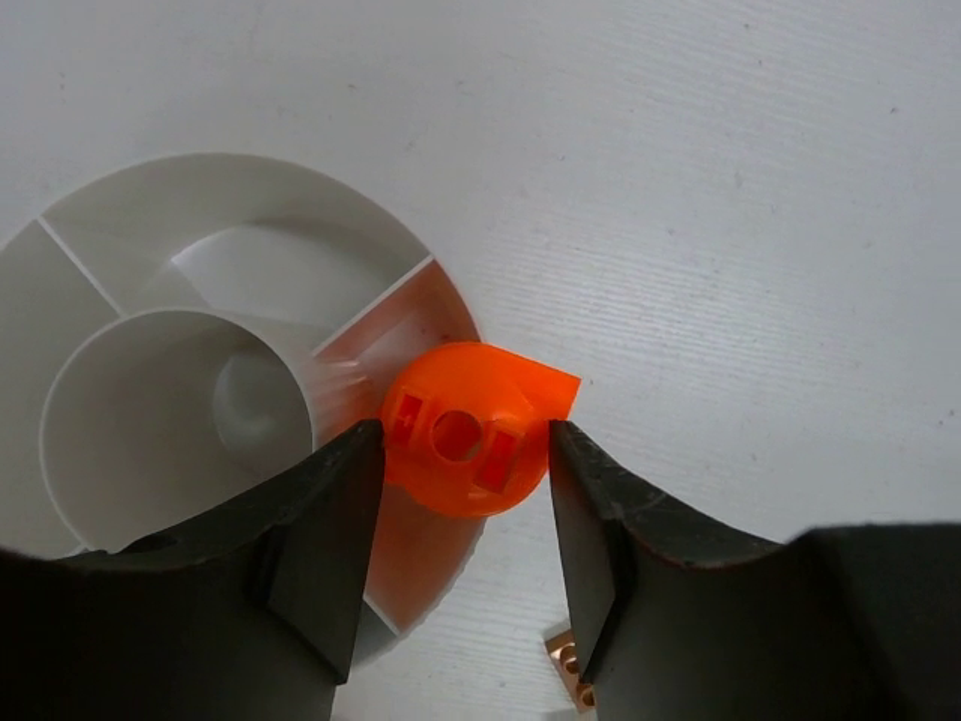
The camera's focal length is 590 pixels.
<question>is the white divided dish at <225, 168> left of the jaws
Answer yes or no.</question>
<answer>yes</answer>
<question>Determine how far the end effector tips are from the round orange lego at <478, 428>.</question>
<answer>~0.8 cm</answer>
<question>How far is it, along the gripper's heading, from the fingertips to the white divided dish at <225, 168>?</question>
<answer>~6.1 cm</answer>
